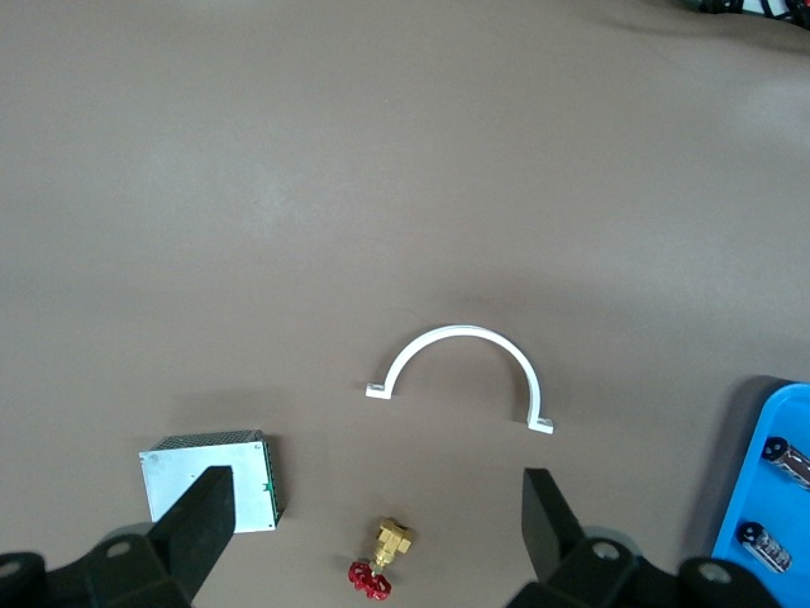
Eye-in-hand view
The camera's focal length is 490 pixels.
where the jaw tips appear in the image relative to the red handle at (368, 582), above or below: above
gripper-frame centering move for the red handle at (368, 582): left: 0.033 meters; down: 0.261 meters
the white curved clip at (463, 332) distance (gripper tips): 0.342 meters
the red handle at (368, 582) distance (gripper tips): 0.429 meters
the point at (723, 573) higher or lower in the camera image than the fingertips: lower
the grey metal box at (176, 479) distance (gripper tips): 0.427 meters
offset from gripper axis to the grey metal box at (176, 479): left: 0.231 meters; down: 0.143 meters
